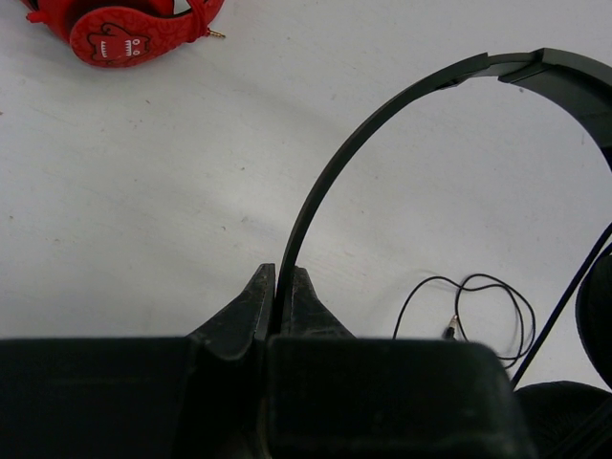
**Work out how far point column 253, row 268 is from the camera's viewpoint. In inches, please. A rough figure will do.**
13 inches

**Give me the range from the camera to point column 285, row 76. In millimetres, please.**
355 millimetres

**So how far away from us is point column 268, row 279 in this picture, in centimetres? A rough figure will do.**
12 centimetres

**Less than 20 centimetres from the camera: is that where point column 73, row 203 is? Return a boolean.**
False

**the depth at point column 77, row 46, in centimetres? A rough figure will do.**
25 centimetres

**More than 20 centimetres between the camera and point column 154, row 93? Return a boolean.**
True

